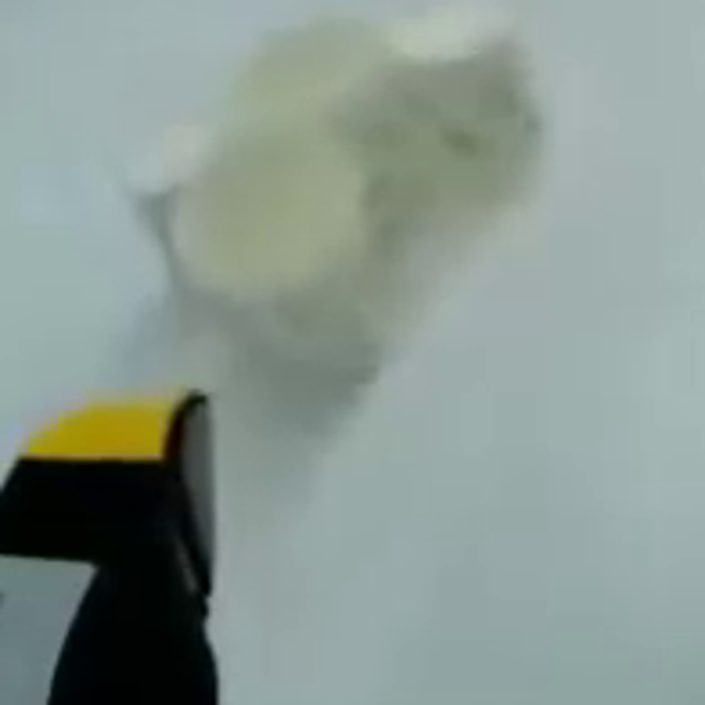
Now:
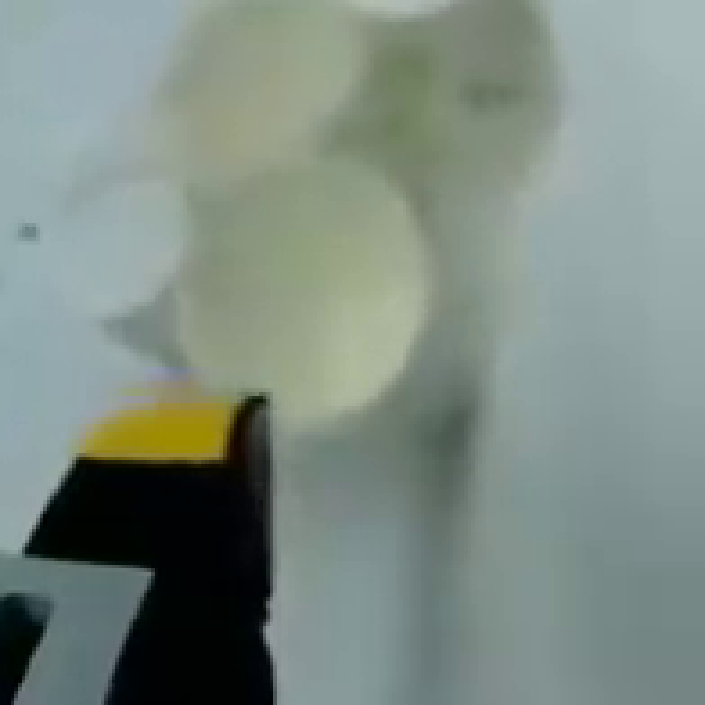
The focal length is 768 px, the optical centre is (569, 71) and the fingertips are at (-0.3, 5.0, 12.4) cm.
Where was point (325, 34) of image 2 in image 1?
[359, 56]
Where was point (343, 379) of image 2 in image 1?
[265, 267]
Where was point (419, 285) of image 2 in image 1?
[344, 232]
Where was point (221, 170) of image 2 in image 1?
[248, 123]
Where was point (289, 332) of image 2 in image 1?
[248, 233]
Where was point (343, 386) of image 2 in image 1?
[262, 272]
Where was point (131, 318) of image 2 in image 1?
[153, 197]
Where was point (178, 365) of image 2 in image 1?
[168, 246]
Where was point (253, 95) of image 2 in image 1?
[295, 82]
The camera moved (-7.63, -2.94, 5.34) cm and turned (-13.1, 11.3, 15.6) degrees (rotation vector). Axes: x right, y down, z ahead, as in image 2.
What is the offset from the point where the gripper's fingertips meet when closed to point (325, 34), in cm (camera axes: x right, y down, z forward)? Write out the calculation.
Match in image 1: (359, 56)
Lens distortion: small
Corrected for the turn = (359, 56) rotated by (13.1, -11.3, -15.6) degrees = (158, -44)
Disparity in x = 158 - 325 = -167 px
Pixels from centre = 158 - 569 = -411 px
Depth = (focal length · move right - pixels from centre · move ahead) / disparity = (768 · (-7.63) - (-411) · 5.34) / (-167) = (-5859.84 - (-2194.74)) / (-167) = -3665.1 / (-167) = 21.9 cm
Right of the camera ≈ -7.3 cm
Down from the camera ≈ -1.1 cm
From the fingertips = (right, down, depth) - fingertips = (-7.3, -1.1, 21.9) - (-0.3, 5.0, 12.4) = (-7.0, -6.1, 9.5) cm
Between the fingers? no
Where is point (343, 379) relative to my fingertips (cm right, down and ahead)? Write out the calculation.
Match in image 1: (265, 267)
Lens distortion: significant, but it mostly cancels in the depth
Corrected for the turn = (265, 267) rotated by (13.1, -11.3, -15.6) degrees = (139, 197)
Disparity in x = 139 - 343 = -204 px
Pixels from centre = 139 - 569 = -430 px
Depth = (focal length · move right - pixels from centre · move ahead) / disparity = (768 · (-7.63) - (-430) · 5.34) / (-204) = (-5859.84 - (-2296.2)) / (-204) = -3563.64 / (-204) = 17.5 cm
Right of the camera ≈ -5.6 cm
Down from the camera ≈ 7.7 cm
From the fingertips = (right, down, depth) - fingertips = (-5.6, 7.7, 17.5) - (-0.3, 5.0, 12.4) = (-5.3, 2.7, 5.1) cm
Between the fingers? no
